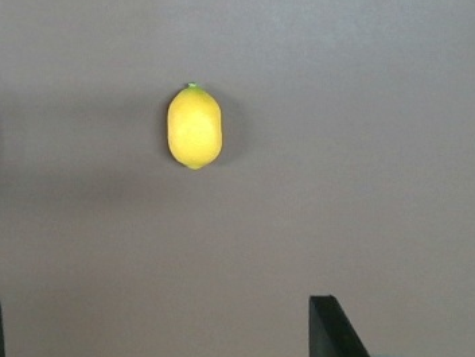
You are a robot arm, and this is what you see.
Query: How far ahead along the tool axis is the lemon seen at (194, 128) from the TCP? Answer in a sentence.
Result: The gripper's remaining advance to be level with the lemon seen at (194, 128) is 37.4 centimetres.
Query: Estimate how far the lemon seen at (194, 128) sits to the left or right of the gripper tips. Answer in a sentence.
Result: The off-center distance of the lemon seen at (194, 128) from the gripper centerline is 1.7 centimetres right.
